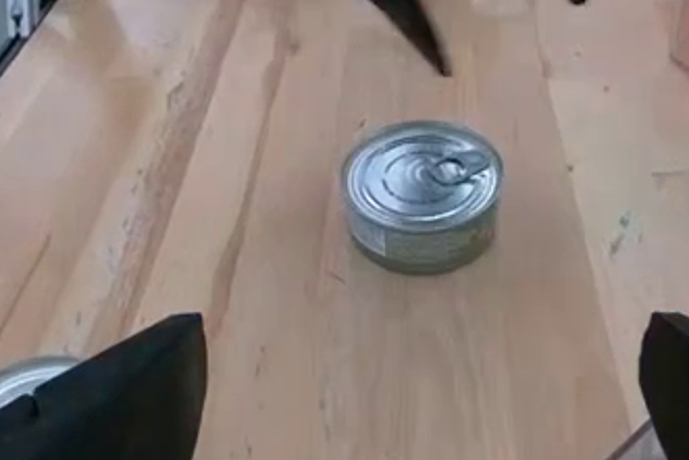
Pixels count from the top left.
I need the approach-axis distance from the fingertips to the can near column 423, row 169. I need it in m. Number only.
0.240
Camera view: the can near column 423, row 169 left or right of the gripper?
right
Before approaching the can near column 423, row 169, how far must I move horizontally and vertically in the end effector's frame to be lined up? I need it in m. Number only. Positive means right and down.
(0.024, 0.040)
